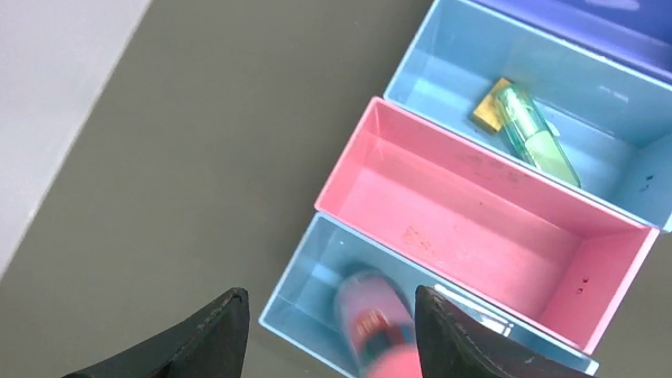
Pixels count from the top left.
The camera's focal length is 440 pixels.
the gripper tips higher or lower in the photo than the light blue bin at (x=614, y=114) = Lower
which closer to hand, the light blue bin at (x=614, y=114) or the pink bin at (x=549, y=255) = The pink bin
